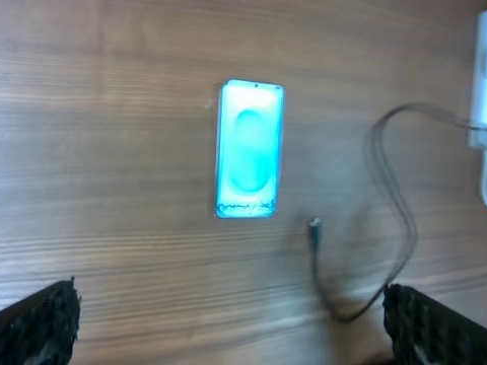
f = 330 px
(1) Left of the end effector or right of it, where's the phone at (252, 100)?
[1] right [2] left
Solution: 1
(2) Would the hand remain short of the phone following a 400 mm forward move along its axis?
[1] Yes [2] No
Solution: 2
